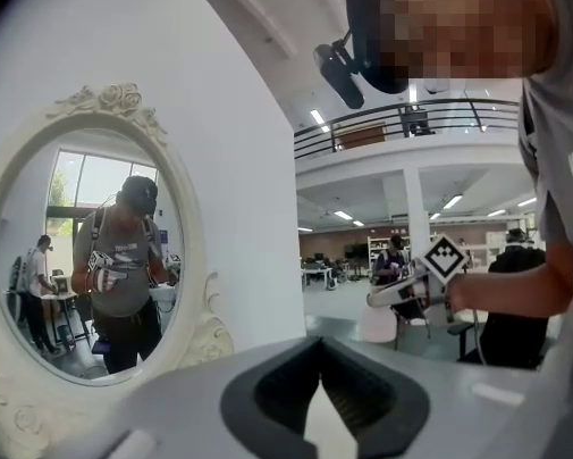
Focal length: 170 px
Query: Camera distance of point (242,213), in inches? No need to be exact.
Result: 26
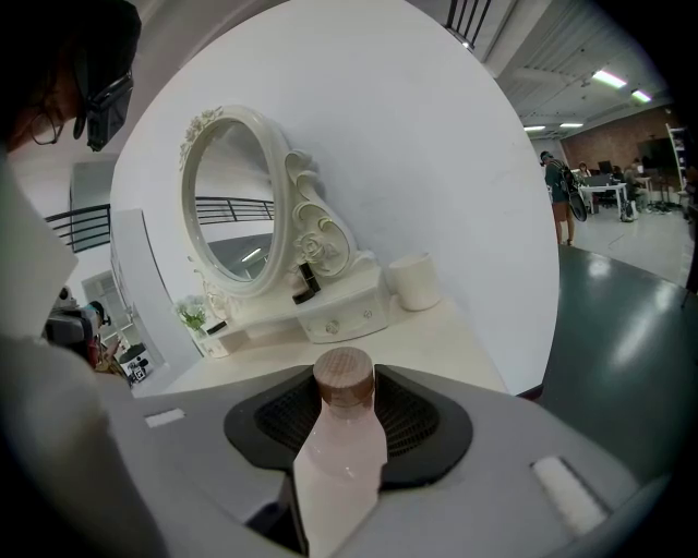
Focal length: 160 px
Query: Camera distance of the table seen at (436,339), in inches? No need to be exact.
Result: 9
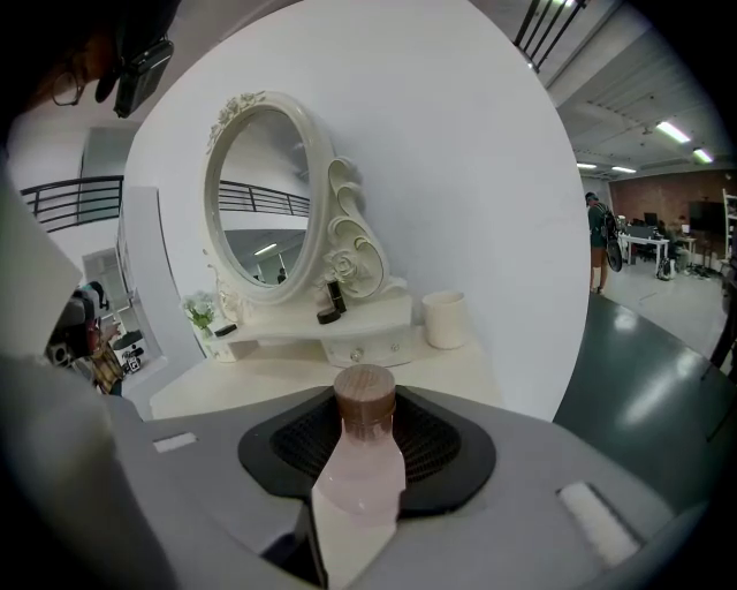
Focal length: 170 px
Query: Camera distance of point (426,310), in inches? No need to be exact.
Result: 12
